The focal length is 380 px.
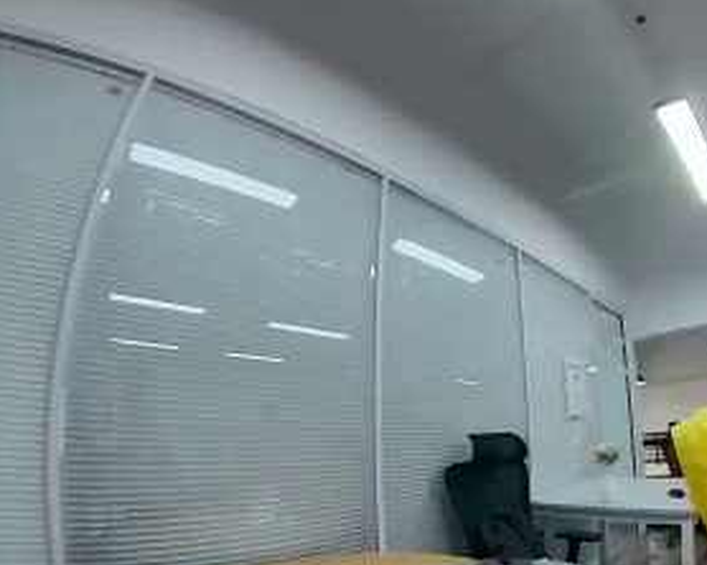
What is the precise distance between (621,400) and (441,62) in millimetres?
3330

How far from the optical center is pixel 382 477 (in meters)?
1.42

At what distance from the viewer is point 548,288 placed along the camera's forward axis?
2584 mm

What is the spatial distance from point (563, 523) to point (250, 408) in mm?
1970

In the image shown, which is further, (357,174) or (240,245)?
(357,174)

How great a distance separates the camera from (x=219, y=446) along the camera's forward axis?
1204 millimetres

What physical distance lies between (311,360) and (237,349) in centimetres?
27.0

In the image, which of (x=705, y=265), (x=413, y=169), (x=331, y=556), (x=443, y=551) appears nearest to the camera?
(x=331, y=556)

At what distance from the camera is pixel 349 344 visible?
1.57m

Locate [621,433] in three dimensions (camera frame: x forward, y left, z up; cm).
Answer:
(277.2, -244.7, -137.0)

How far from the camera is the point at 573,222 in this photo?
3.19m

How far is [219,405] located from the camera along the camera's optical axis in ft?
4.11

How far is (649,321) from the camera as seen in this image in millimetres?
3242

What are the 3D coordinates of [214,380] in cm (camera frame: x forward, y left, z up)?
(127.6, 45.8, -29.8)

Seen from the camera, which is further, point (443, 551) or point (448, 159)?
point (448, 159)

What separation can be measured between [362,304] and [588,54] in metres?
2.38

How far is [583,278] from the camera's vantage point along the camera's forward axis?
3.00 metres

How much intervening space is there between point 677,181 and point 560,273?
1.61m

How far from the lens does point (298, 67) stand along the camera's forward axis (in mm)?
1887

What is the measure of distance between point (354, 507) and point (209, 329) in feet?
2.68

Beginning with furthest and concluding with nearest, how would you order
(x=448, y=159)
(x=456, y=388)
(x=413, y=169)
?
(x=448, y=159)
(x=413, y=169)
(x=456, y=388)

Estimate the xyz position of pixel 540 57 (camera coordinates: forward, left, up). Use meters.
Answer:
(2.429, -1.168, 1.670)
